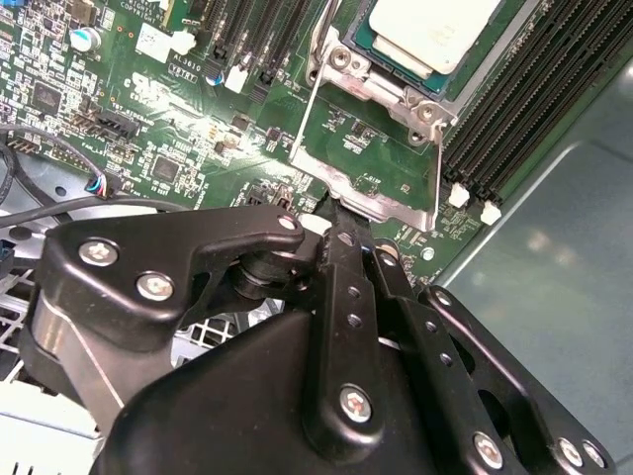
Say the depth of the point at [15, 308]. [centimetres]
~19.0 cm.
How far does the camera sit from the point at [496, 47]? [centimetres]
~16.8 cm.
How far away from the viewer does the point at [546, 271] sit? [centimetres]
~16.9 cm.
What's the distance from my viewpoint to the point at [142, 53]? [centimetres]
~16.7 cm.
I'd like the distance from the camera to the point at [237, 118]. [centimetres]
~18.2 cm.
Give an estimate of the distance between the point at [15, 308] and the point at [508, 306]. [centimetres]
~23.7 cm.
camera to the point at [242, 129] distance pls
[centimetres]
~18.4 cm.
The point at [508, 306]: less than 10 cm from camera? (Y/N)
N.
